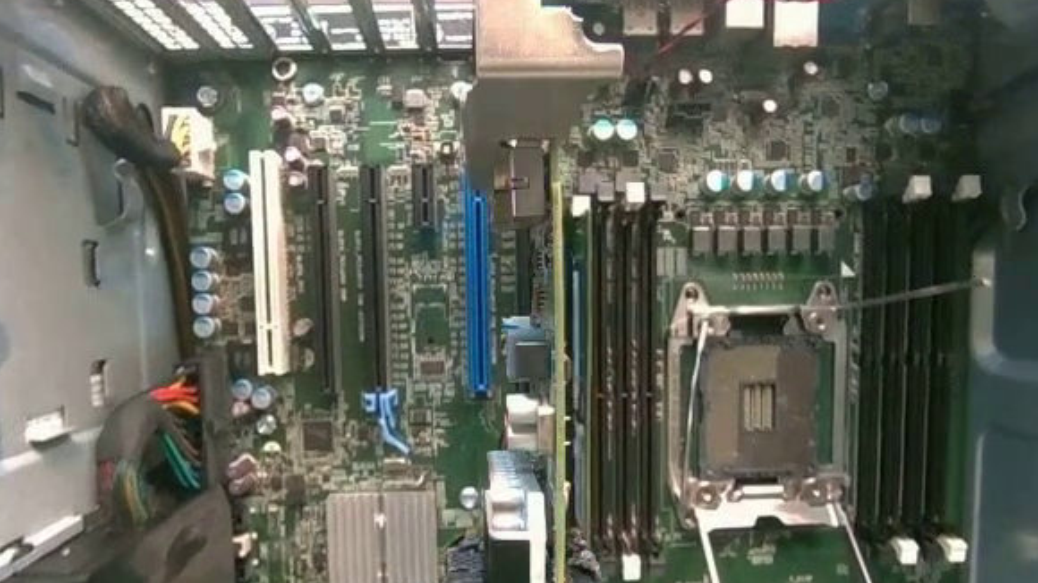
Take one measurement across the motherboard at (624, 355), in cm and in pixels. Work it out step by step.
True size ≈ 30.5 cm
Opposite edges: (229, 372), (964, 341)
Size in pixels = sqrt((964 - 229)^2 + (372 - 341)^2) = 736 px
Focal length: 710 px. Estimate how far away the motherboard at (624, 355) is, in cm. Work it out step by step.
Depth = focal length * true size / size in pixels = 710 * 30.5 / 736 = 29.4 cm
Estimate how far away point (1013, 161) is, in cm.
26.8
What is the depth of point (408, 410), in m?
0.289
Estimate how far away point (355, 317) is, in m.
0.285
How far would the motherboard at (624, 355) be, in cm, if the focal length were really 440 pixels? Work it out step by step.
Depth = focal length * true size / size in pixels = 440 * 30.5 / 736 = 18.2 cm
